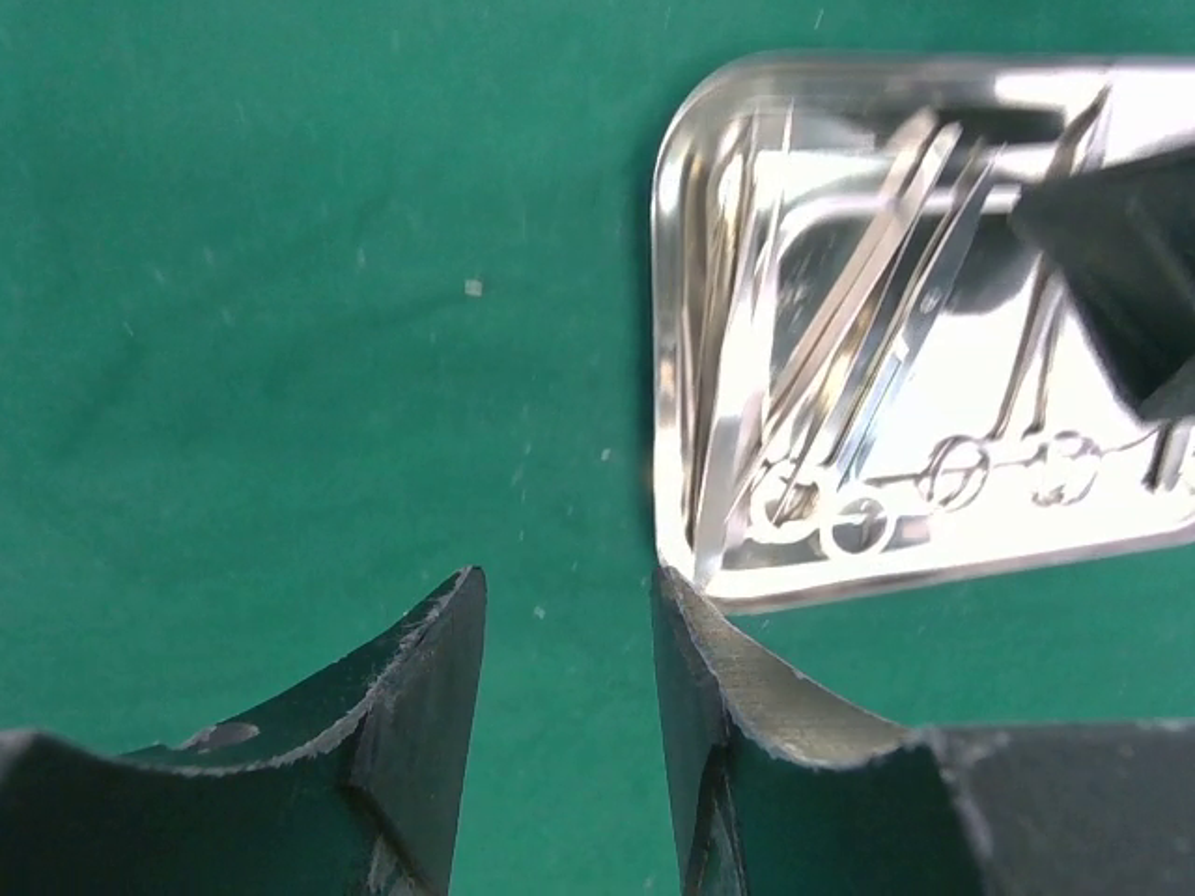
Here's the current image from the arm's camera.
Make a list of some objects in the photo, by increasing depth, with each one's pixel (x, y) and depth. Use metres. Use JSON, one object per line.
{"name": "metal tweezers", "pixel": [923, 148], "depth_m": 0.213}
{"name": "silver metal tray", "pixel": [867, 381], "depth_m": 0.233}
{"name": "metal surgical scissors", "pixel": [796, 501], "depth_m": 0.240}

